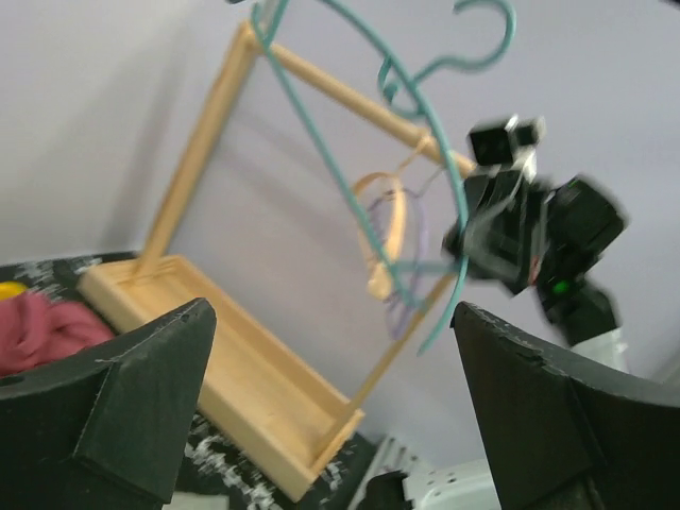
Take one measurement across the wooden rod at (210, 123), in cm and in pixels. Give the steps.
True size ≈ 53.6 cm
Edge pixels: (143, 276), (251, 32)
Size in the image = √((251 − 143)² + (276 − 32)²) = 267 px
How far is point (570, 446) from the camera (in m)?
0.078
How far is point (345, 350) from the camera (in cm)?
93.2
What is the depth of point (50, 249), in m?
0.812
